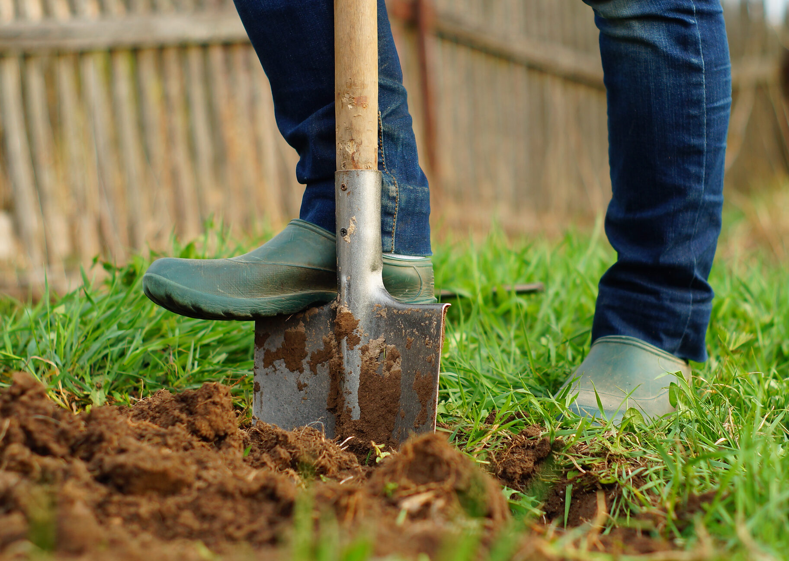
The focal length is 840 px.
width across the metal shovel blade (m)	0.183
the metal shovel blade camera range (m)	0.822
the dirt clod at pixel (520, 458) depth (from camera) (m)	0.758
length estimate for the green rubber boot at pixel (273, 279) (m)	0.290
